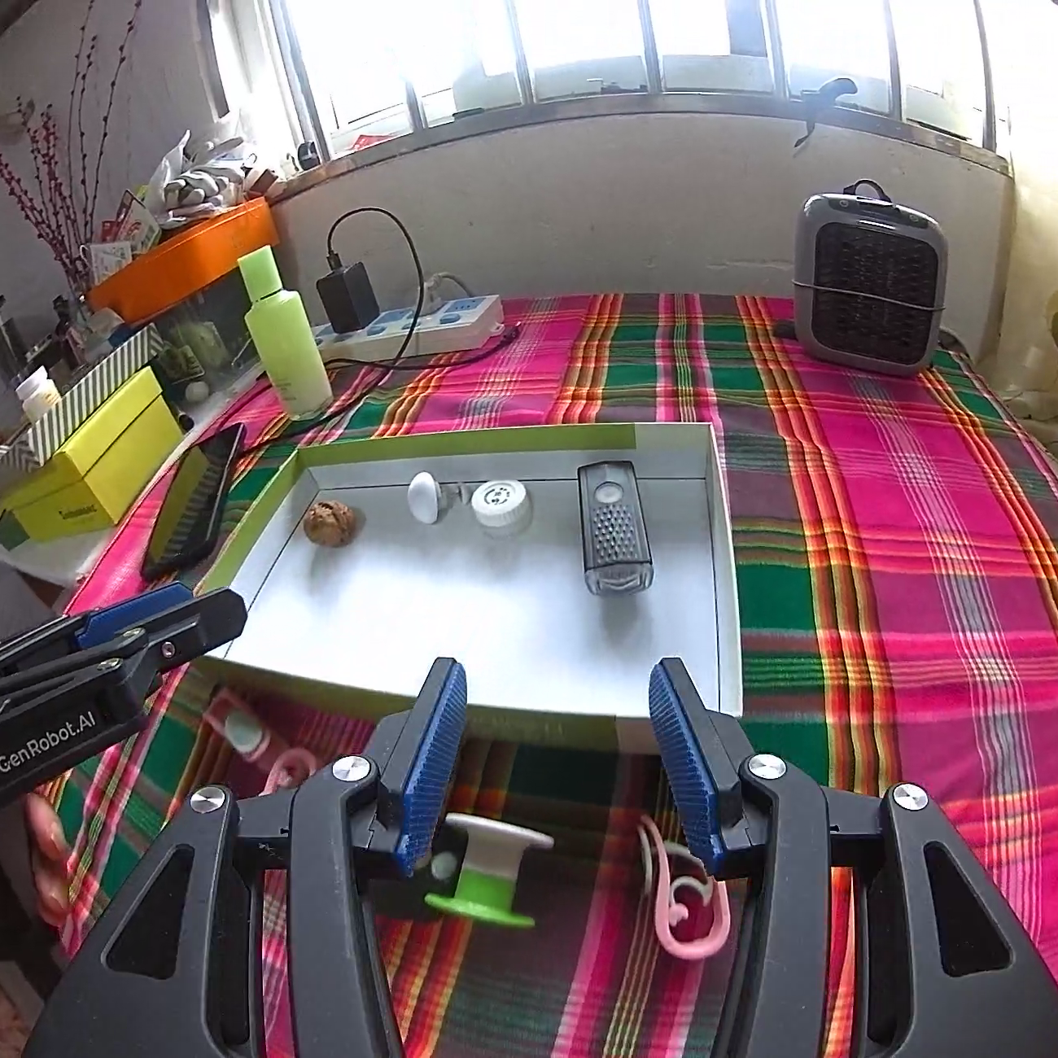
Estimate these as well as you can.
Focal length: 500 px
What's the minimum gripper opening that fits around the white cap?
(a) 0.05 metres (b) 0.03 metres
(b)
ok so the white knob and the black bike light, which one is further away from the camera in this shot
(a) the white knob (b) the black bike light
(a)
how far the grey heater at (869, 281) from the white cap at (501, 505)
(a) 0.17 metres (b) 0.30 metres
(b)
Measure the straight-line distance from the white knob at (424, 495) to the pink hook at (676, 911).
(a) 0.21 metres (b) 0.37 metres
(a)
